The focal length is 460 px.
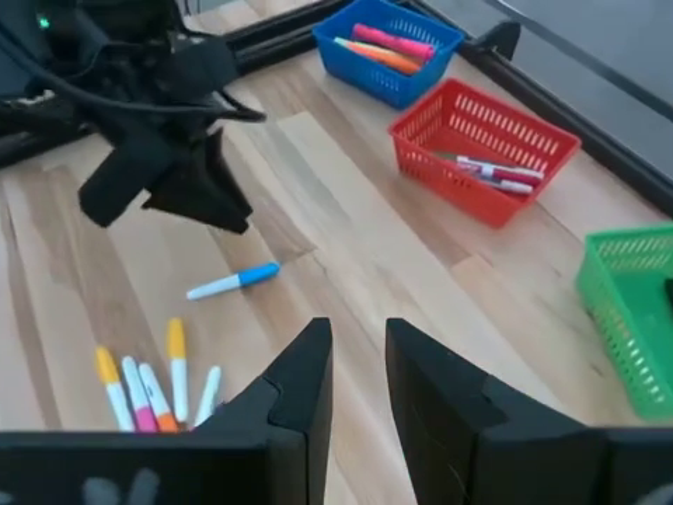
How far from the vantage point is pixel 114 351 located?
0.385m

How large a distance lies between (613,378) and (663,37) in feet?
7.845

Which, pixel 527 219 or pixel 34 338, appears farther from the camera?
pixel 527 219

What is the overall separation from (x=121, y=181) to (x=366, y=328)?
23.2cm

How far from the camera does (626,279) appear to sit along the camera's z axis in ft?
1.384

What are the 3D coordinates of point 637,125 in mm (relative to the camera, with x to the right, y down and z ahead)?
(1155, -488, 1797)

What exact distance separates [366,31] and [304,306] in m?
0.384

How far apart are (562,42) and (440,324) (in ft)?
7.131

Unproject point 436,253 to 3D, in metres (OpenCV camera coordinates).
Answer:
(0.095, 0.001, 0.441)

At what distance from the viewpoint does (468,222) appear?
1.514 feet

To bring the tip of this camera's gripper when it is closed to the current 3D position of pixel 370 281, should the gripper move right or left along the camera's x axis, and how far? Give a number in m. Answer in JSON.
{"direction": "right", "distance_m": 0.026}

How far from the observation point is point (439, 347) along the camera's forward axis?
89 mm

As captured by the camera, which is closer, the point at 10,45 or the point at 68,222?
the point at 10,45

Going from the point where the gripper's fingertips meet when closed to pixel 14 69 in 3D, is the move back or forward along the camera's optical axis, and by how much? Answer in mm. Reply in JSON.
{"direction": "forward", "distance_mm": 121}

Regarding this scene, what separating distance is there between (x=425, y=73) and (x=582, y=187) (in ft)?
0.695

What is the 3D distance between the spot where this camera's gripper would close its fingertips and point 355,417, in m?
0.272

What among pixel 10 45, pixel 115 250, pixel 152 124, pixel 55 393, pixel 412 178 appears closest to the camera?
pixel 10 45

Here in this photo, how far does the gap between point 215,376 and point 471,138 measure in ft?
1.219

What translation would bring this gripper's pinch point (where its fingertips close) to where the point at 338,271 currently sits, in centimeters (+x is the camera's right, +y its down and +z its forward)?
(-0.3, -0.1, 32.1)

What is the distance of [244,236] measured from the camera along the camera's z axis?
0.453 meters

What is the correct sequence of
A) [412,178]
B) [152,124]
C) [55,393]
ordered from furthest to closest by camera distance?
[412,178], [55,393], [152,124]

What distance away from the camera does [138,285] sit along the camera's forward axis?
422mm

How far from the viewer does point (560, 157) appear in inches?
18.22

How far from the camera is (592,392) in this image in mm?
369

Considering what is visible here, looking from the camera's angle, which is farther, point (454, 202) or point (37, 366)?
point (454, 202)

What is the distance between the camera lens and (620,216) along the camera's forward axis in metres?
0.465

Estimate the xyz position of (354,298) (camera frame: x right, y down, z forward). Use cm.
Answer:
(1.5, 4.1, 41.6)
